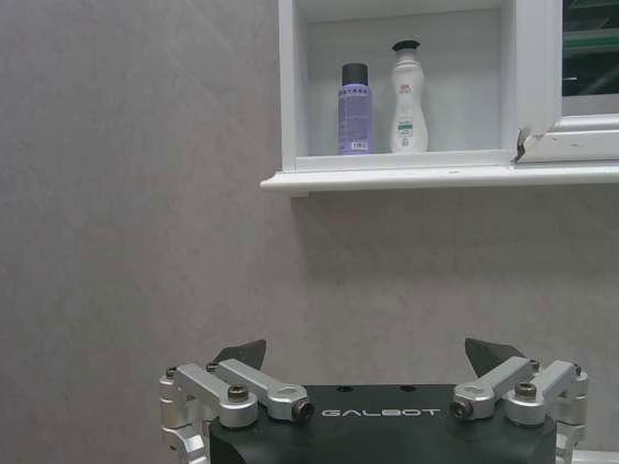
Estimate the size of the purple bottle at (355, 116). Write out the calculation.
Real size ~ 11.9 cm
Edge pixels: (355, 63), (355, 153)
Apparent size = 153 - 63 = 90 px
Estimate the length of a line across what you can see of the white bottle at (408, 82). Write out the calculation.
Real size ~ 13.9 cm
Edge pixels: (408, 40), (408, 152)
Apparent size = 152 - 40 = 112 px
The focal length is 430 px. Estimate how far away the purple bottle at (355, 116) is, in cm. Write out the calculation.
Distance from the camera = focal length * real size / apparent size = 430 * 11.9 / 90 = 56.9 cm
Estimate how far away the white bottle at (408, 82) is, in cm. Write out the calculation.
Distance from the camera = focal length * real size / apparent size = 430 * 13.9 / 112 = 53.4 cm
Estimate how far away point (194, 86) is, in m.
0.64
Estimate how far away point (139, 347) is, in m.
0.67
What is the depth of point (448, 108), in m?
0.62
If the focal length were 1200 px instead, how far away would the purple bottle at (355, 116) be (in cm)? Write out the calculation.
Distance from the camera = focal length * real size / apparent size = 1200 * 11.9 / 90 = 158.7 cm
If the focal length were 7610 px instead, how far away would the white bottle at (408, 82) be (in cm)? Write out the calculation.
Distance from the camera = focal length * real size / apparent size = 7610 * 13.9 / 112 = 944.5 cm
